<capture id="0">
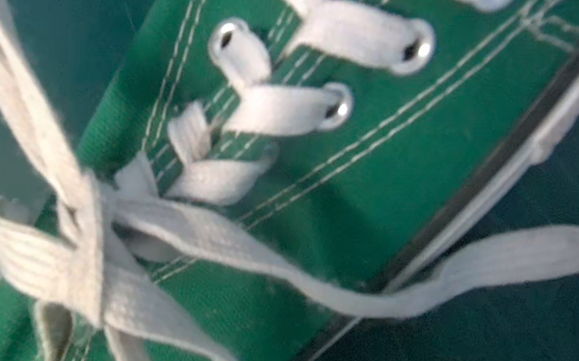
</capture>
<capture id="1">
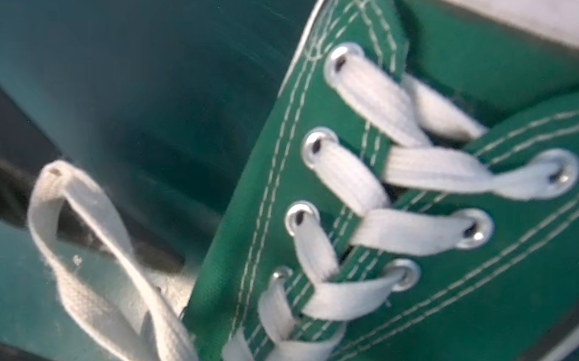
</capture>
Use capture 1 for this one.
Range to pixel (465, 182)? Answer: ~0.095 metres
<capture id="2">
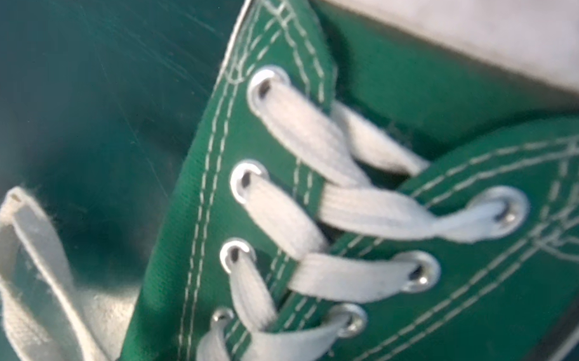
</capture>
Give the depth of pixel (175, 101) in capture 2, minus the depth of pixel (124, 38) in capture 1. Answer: -0.039 metres
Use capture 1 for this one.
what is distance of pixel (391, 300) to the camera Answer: ~0.112 metres
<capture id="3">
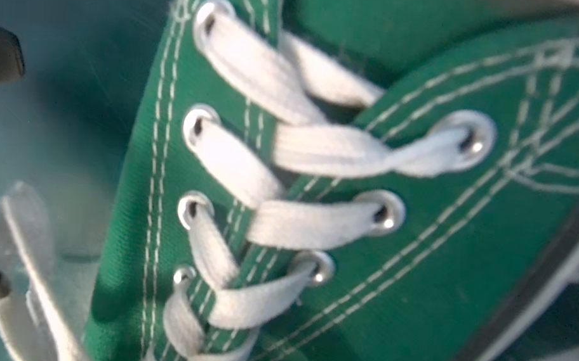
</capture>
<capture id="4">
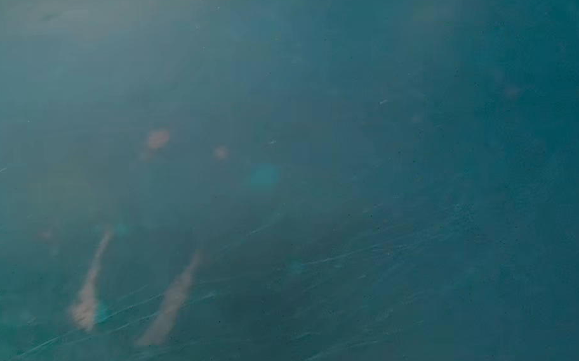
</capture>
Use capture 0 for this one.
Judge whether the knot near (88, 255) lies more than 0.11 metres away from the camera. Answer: No
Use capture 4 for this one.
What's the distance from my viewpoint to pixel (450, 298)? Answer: ~0.234 metres
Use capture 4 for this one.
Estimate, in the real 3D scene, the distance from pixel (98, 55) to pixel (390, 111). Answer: ~0.191 metres
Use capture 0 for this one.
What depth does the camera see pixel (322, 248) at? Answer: ~0.098 metres
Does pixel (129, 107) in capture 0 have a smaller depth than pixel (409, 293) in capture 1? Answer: Yes
